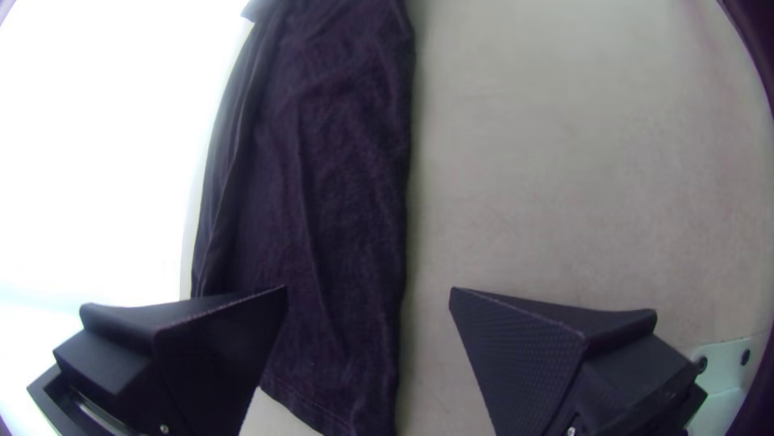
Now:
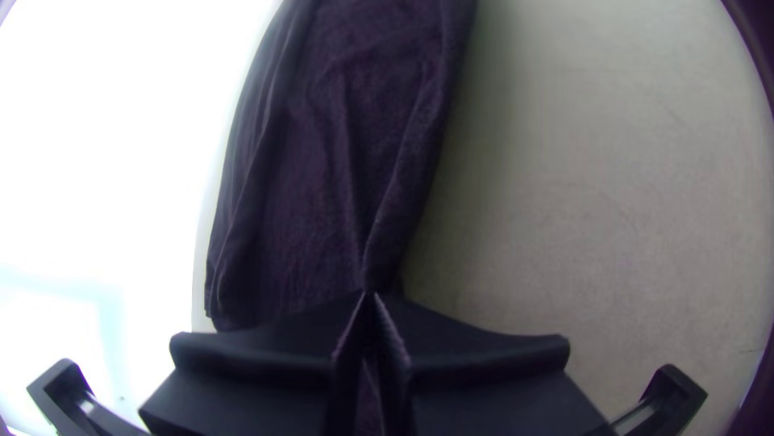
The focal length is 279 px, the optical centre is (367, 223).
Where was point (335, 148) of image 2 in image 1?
[289, 174]
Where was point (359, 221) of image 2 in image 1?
[305, 234]
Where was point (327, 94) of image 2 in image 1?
[284, 125]
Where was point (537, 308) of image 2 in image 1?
[432, 300]
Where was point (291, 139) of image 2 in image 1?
[256, 163]
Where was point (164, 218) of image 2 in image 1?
[150, 232]
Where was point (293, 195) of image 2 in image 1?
[259, 213]
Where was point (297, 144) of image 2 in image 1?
[261, 169]
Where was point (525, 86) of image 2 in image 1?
[429, 119]
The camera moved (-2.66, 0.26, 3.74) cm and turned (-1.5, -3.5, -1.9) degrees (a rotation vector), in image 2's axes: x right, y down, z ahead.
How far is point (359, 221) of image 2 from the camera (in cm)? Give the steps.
Same point in image 1: (305, 234)
Lens distortion: small
Without the rotation = (305, 234) rotated by (1.5, 3.5, 1.9) degrees = (322, 225)
Disparity in x = 322 − 359 = -37 px
Pixels from centre = 322 − 367 = -45 px
Depth = (focal length × move right − pixels from centre × move ahead) / disparity = (279 × (-2.66) − (-45) × 3.74) / (-37) = (-742.14 − (-168.3)) / (-37) = -573.84 / (-37) = 15.5 cm
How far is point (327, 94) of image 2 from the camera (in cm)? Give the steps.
Same point in image 1: (284, 125)
Lens distortion: too large to triangulate
Estimated depth ≈ 19.4 cm
